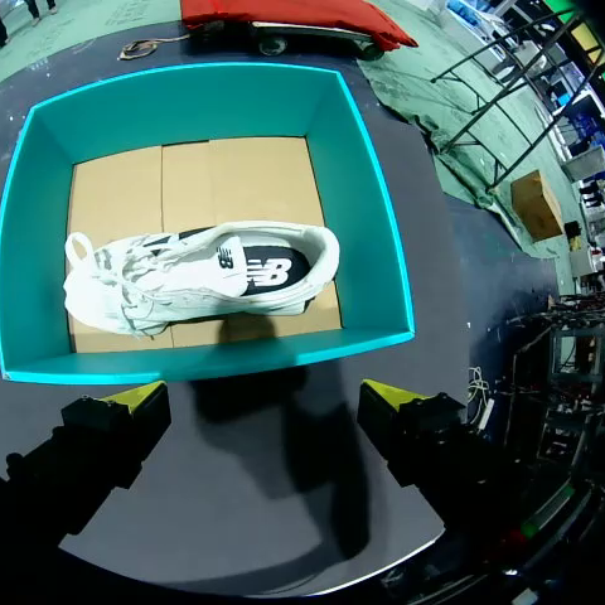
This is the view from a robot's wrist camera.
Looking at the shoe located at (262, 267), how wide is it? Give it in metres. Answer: approximately 0.075 m
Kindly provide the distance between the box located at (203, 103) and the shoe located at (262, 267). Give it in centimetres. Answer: approximately 21.3 cm
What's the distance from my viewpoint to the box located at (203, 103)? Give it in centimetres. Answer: approximately 25.8 cm
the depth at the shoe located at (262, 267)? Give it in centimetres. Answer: approximately 27.5 cm
